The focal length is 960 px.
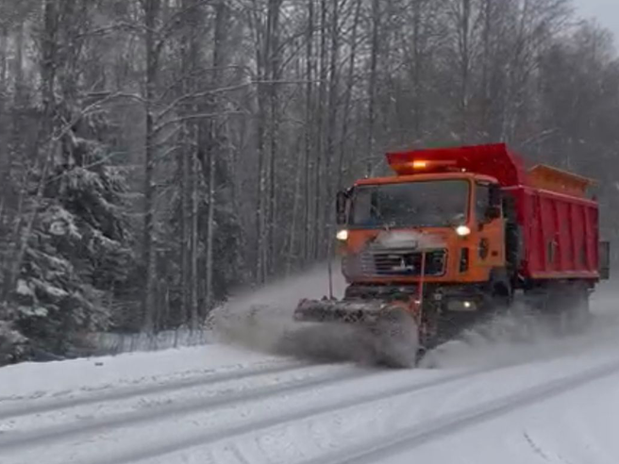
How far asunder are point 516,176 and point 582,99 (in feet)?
118

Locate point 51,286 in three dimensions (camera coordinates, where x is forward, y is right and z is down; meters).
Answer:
(22.79, -6.13, 1.29)

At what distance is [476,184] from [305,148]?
22529mm

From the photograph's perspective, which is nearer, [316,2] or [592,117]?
[316,2]

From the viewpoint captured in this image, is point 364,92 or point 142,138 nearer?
point 142,138

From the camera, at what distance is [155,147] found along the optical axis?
23.1m

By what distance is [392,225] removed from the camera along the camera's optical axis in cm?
1405

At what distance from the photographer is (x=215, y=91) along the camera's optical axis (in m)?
21.4

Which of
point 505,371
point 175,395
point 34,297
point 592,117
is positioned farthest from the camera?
point 592,117

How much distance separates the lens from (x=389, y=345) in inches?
485

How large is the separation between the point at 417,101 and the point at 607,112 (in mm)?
22364

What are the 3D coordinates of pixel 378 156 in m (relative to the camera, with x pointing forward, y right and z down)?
(33.60, 2.44, -2.67)

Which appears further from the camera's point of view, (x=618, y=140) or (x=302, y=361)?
(x=618, y=140)

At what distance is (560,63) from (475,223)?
3586cm

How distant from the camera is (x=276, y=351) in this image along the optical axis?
13428 mm

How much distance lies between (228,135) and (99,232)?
44.2ft

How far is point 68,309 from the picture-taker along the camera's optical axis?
23227mm

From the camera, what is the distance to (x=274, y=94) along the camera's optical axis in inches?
1204

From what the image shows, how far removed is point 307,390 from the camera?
10235mm

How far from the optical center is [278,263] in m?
38.0

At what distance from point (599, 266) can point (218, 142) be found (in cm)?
1686

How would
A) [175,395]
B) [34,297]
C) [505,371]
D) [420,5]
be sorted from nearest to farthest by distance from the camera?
[175,395], [505,371], [34,297], [420,5]

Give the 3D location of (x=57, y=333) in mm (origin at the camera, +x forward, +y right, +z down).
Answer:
(22964, -6038, 2427)
